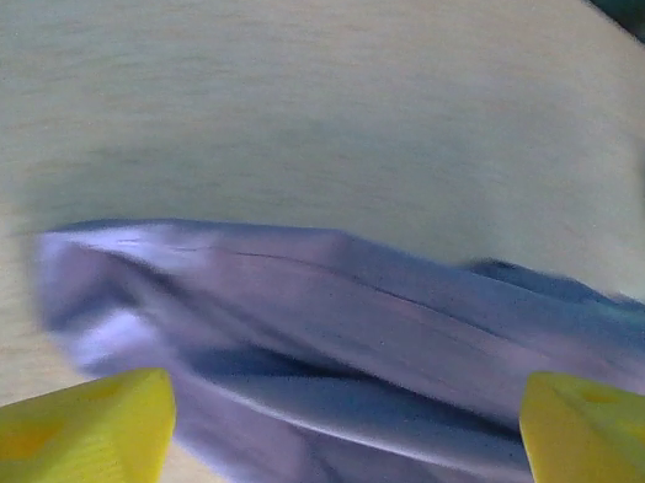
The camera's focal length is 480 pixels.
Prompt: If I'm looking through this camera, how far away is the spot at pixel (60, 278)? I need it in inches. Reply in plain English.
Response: The camera is separated from the spot at pixel (60, 278) by 8.1 inches.

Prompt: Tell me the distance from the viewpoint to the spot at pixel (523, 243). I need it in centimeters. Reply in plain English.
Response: The spot at pixel (523, 243) appears at a camera distance of 38.2 centimeters.

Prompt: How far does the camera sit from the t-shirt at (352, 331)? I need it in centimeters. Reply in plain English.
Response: In this image, the depth of the t-shirt at (352, 331) is roughly 21.7 centimeters.

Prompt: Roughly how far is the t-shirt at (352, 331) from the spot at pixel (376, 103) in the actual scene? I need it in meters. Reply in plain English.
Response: The direct distance between the t-shirt at (352, 331) and the spot at pixel (376, 103) works out to 0.172 meters.

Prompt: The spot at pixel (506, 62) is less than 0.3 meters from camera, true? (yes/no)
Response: no

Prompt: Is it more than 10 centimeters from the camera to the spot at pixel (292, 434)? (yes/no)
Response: yes

